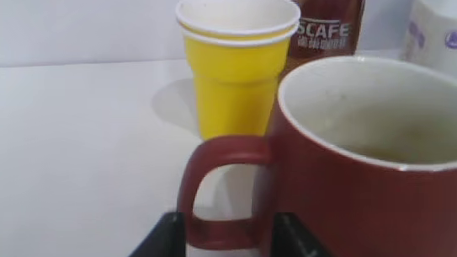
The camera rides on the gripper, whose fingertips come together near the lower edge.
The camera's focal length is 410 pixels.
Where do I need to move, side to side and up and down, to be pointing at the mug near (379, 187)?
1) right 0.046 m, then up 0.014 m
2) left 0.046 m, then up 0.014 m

1) right 0.046 m, then up 0.014 m

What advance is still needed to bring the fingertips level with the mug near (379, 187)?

0.014 m

